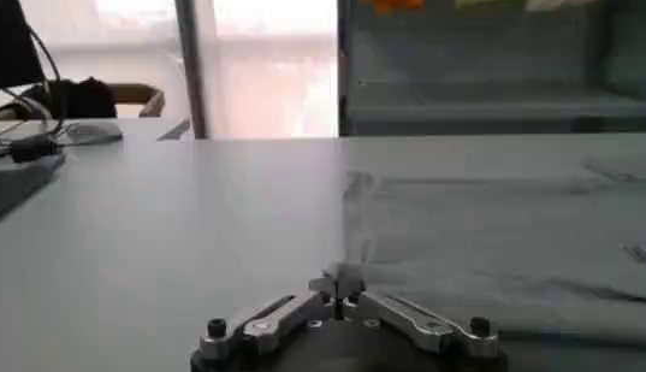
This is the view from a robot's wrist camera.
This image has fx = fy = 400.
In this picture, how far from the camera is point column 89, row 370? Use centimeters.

about 24.9 centimeters

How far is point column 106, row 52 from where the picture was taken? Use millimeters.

about 1852 millimeters

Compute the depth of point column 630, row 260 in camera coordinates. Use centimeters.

about 34.9 centimeters

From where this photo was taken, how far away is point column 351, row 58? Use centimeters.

about 154.7 centimeters

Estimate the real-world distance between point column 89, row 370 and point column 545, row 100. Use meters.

about 1.366 meters

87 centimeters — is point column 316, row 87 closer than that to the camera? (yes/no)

no

